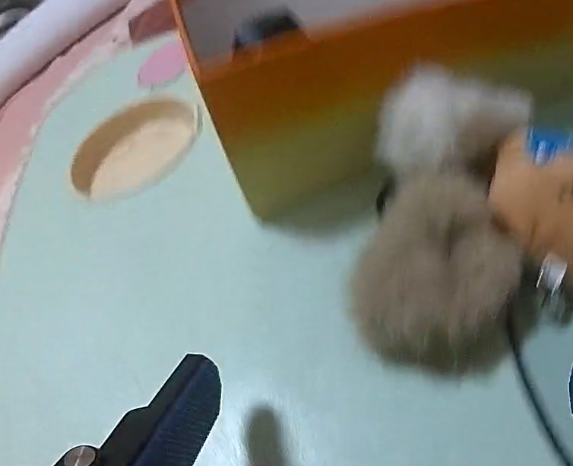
Q: From the camera's point of view, is point (92, 163) or the plush keychain at (472, 237) farther away?
A: point (92, 163)
Q: Which has the larger distance to the camera, point (300, 111) or point (157, 230)?
A: point (157, 230)
Q: Which of the two, point (245, 439) or point (251, 256), is further from the camera?
A: point (251, 256)
Q: Measure the straight-line distance from point (92, 163) to the plush keychain at (472, 237). Measure in inches.
A: roughly 7.8 inches
Q: Please determine how far apart point (157, 230) and point (251, 256) are. Measure in inches.
A: roughly 1.8 inches
Q: Is point (329, 217) at less than 9 inches from the camera? Reply YES or NO.
A: YES
Q: If you measured straight from point (245, 439) to point (329, 217) with a ruler, what would you get (inches)?
A: roughly 3.2 inches
